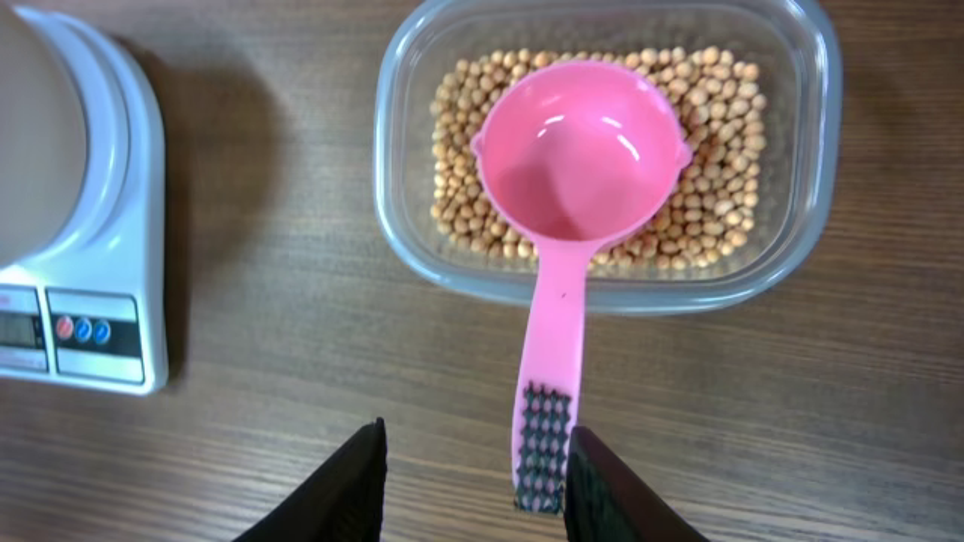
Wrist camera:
Is the white scale at (82, 292) left or right of the robot hand?
(A) right (B) left
B
How far must the arm move sideways so the gripper is aligned with the pink scoop at (580, 149)?
(A) right: 1.6 in (B) left: 1.6 in
A
So how far away from us is the pink scoop at (580, 149) in this picture?
(A) 4.4 in (B) 2.4 in (C) 7.9 in
C
